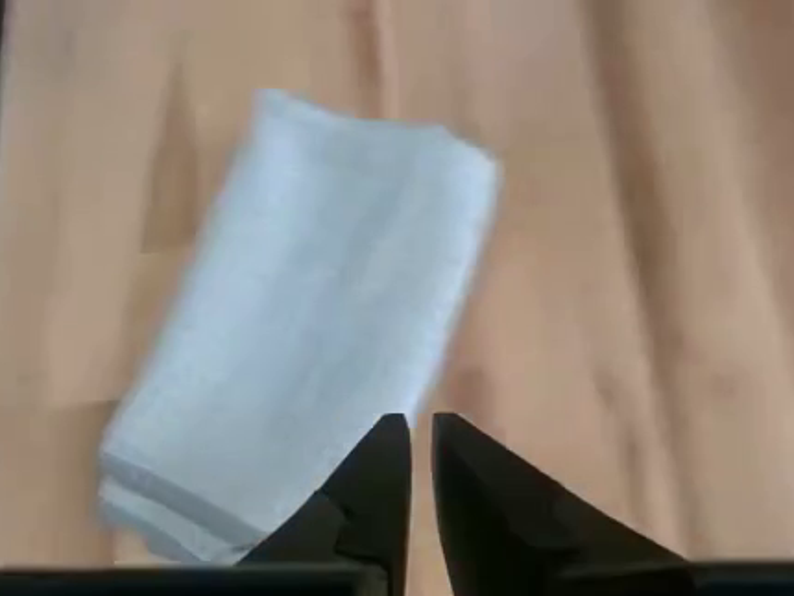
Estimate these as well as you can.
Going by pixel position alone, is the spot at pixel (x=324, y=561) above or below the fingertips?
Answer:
below
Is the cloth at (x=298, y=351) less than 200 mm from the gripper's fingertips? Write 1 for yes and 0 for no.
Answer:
1
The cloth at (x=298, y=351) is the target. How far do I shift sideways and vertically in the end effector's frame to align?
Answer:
38 mm left; 36 mm down
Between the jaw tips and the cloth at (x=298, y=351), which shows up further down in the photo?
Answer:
the jaw tips
